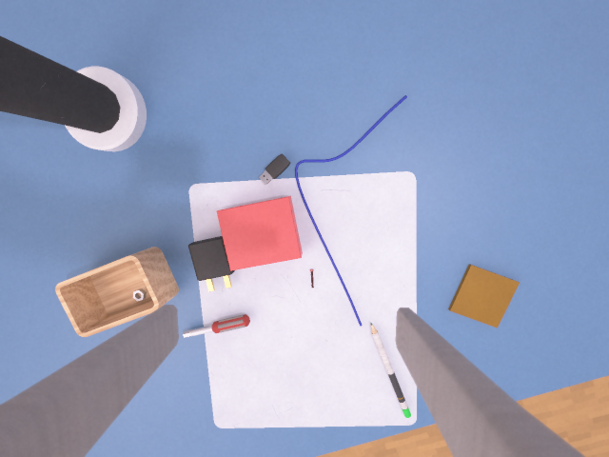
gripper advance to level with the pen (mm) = 230
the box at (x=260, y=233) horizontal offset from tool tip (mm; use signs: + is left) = 47
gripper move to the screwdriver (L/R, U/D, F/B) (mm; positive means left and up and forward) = [100, -111, 227]
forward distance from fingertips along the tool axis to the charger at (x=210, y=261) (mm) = 222
